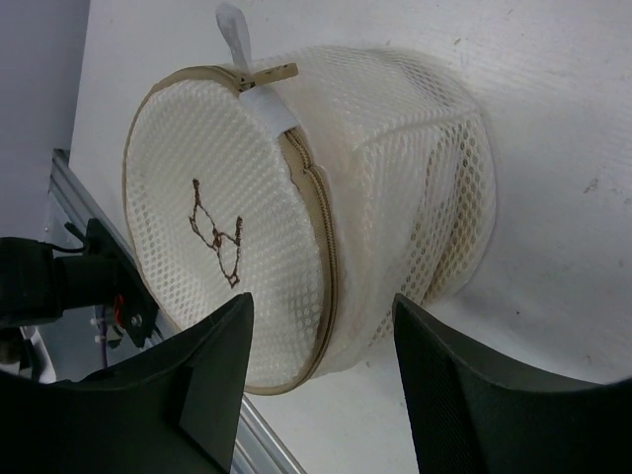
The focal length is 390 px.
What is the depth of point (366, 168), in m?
0.15
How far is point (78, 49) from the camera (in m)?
0.56
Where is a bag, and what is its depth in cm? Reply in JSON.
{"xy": [314, 180], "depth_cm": 13.7}
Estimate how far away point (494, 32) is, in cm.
19.4
